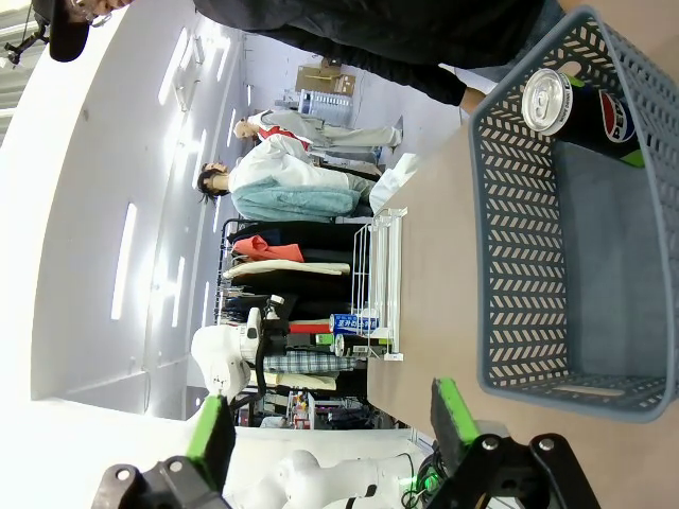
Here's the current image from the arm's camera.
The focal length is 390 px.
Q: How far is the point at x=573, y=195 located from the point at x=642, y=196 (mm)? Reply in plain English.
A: It comes to 121mm.
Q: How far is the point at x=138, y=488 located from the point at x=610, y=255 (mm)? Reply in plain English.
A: It comes to 444mm.
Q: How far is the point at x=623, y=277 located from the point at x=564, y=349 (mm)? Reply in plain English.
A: It comes to 122mm.
